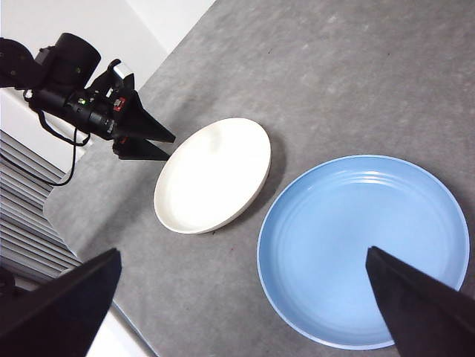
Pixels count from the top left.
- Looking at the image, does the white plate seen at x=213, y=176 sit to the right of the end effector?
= No.
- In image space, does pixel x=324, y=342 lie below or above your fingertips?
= Below.
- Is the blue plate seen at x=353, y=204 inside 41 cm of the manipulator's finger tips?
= Yes.
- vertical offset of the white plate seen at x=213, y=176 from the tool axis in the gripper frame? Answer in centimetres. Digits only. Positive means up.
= -11
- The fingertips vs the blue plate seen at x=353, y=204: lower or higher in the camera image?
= Lower.
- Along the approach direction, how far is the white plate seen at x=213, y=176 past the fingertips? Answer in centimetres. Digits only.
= 37
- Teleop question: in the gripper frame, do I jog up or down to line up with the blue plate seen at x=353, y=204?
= down
